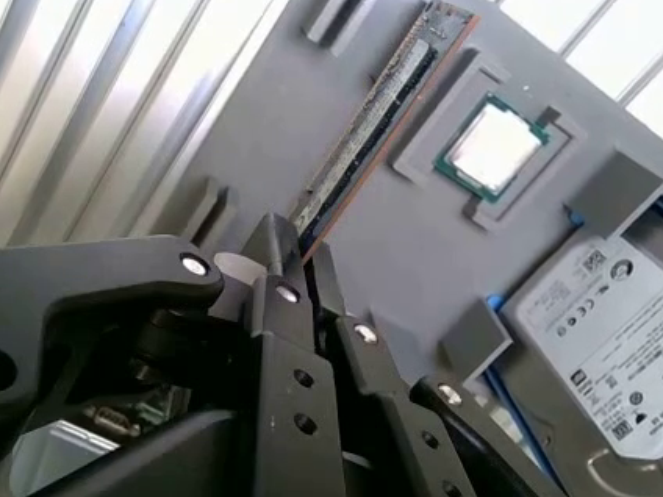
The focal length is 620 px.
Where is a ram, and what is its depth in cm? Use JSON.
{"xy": [387, 111], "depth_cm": 13.9}
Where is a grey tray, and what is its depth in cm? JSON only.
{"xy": [279, 91], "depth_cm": 26.5}
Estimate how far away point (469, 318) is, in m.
0.317
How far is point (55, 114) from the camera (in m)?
0.274
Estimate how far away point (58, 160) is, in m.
0.283
